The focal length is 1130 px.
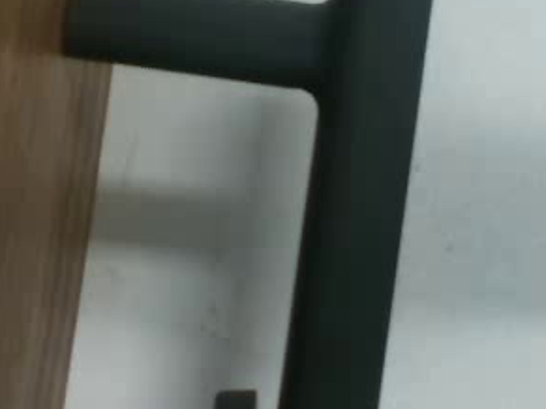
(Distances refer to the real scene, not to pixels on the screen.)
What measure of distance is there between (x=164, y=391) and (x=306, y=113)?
0.227 feet

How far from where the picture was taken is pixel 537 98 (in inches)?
9.97

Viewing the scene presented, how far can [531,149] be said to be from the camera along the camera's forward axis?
9.95 inches

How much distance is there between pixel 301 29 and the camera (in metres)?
0.16

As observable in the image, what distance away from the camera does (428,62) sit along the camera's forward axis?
0.25m

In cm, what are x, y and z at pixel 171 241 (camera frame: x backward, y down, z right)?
(-25.1, 0.8, -2.2)

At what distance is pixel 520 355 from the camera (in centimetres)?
25.0

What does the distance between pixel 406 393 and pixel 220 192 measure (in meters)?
0.06

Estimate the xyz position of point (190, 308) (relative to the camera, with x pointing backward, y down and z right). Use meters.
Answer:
(-0.251, 0.023, -0.018)

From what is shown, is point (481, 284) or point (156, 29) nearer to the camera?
point (156, 29)

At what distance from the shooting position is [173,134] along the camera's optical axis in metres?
0.25

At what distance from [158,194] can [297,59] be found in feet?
0.32

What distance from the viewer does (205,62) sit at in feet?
0.53

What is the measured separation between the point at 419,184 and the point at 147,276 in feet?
0.21

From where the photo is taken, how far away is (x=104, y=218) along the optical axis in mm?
251

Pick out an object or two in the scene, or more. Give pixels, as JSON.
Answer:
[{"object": "black bar handle", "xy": [349, 239]}]

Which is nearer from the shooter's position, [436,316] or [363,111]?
[363,111]
